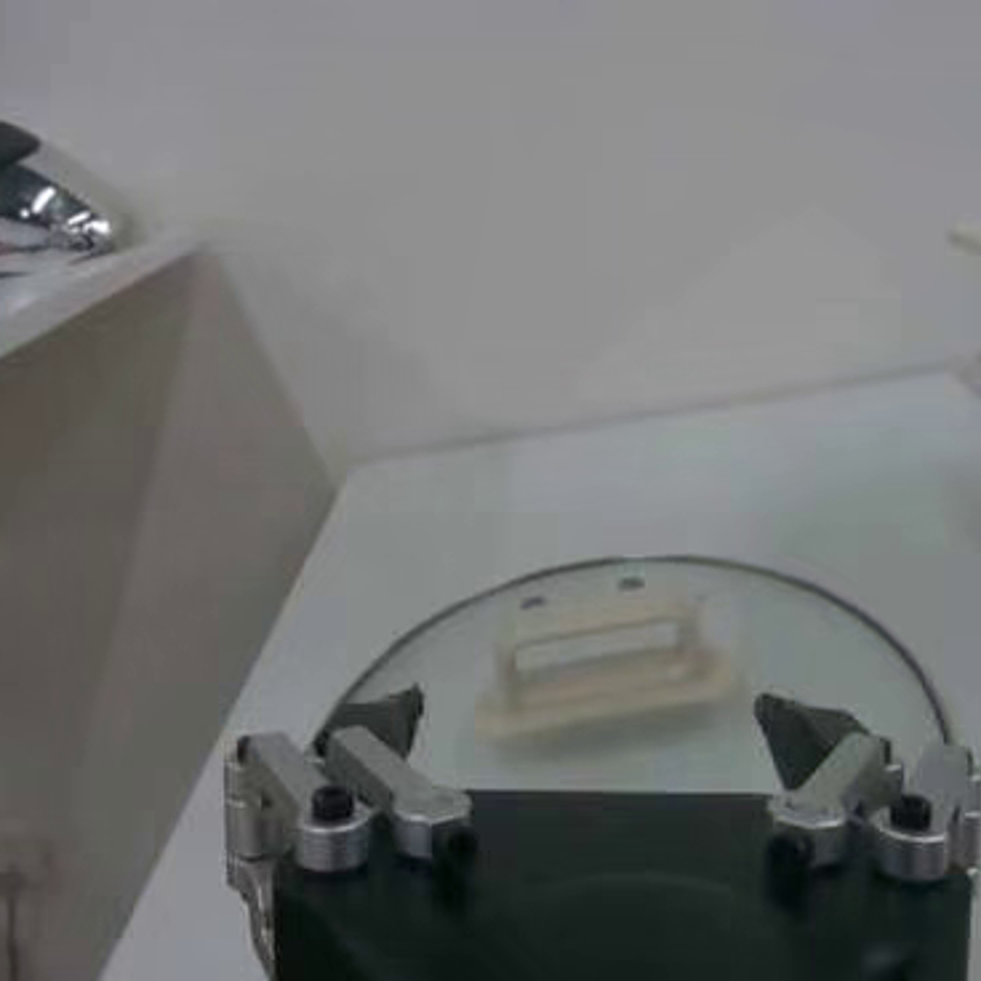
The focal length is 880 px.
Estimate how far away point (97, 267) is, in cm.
53.7
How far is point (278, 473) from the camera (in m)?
0.73
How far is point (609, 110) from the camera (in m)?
0.61
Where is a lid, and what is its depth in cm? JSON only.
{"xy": [593, 673], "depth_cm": 37.0}
